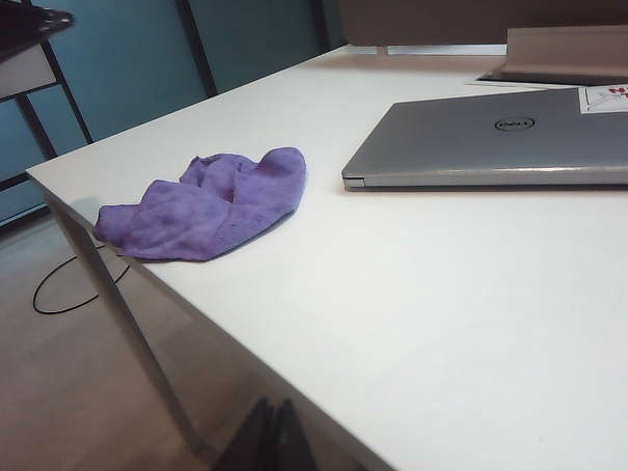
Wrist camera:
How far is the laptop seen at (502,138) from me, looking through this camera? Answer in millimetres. ~480 mm
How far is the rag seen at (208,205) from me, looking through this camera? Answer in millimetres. ~483 mm
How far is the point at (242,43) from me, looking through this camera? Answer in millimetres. ~3230 mm
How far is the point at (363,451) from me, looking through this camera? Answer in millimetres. ~246 mm
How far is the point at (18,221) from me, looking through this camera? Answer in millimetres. ~2573 mm
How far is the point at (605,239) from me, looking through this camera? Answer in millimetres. ~342 mm
